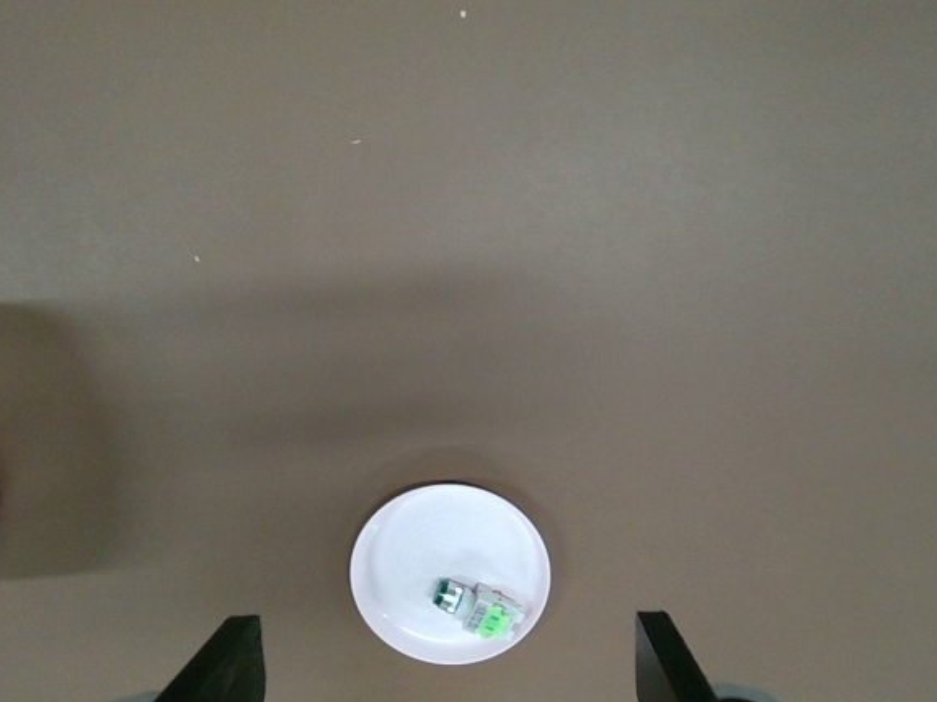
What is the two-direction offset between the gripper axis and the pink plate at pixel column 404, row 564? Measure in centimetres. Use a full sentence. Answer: It's 6.8 centimetres to the left and 14.8 centimetres down in the gripper's frame.
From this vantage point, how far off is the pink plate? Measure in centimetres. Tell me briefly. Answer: It's roughly 59.1 centimetres from the lens.
